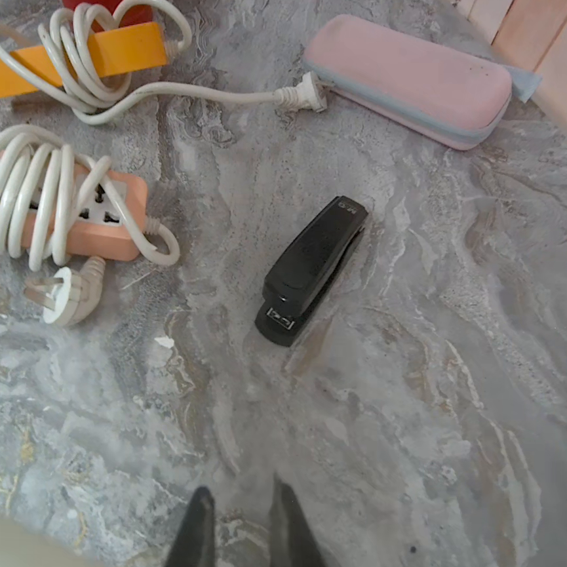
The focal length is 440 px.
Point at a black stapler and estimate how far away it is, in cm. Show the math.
Pixel: (312, 269)
Opposite edges: (264, 336), (348, 198)
Apparent size = √((348 - 264)² + (336 - 198)²) = 162 px
Actual size ≈ 10.5 cm
Distance = focal length · actual size / apparent size = 440 · 10.5 / 162 = 28.5 cm
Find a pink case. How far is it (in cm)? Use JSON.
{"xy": [405, 72], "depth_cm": 37.1}
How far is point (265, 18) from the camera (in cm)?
48.3
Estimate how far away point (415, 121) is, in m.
0.368
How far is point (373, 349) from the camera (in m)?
0.283
